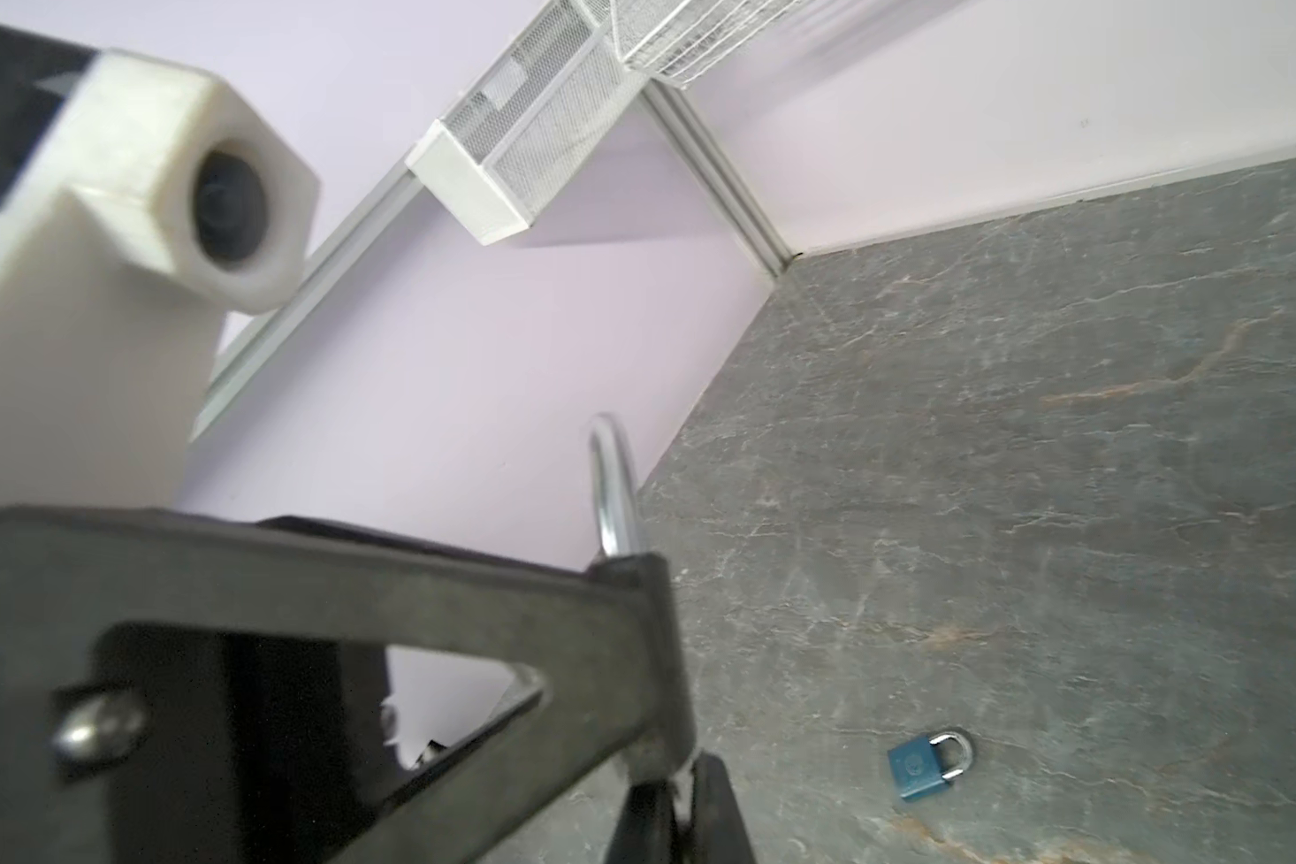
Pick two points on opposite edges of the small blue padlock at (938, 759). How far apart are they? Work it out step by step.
Actual span ≈ 4.3 cm
Edge pixels: (893, 776), (972, 747)
Span in pixels = sqrt((972 - 893)^2 + (776 - 747)^2) = 84 px
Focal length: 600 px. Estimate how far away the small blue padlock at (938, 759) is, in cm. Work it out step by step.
Distance = focal length * actual span / span in pixels = 600 * 4.3 / 84 = 30.7 cm
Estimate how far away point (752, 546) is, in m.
0.516
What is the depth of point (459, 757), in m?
0.077
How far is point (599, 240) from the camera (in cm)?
71.9
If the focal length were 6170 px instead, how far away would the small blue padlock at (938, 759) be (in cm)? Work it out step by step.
Distance = focal length * actual span / span in pixels = 6170 * 4.3 / 84 = 315.8 cm
